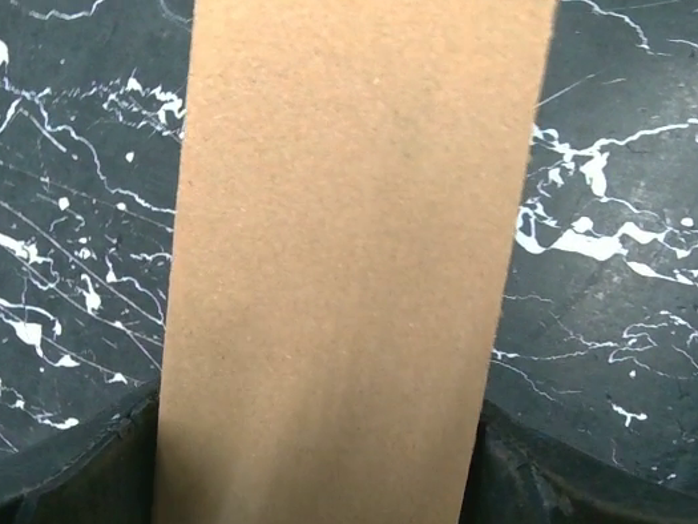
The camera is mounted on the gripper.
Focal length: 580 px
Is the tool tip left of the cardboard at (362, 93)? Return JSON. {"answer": true}
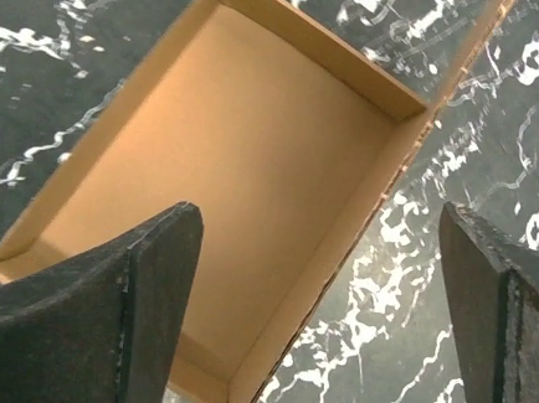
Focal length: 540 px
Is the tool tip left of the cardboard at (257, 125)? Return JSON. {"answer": false}
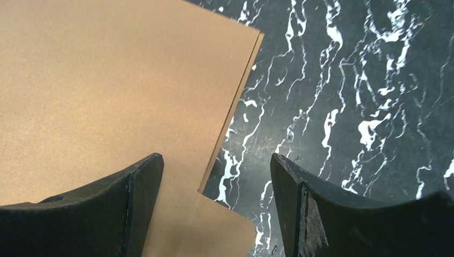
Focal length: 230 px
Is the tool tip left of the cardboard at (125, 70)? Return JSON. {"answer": false}
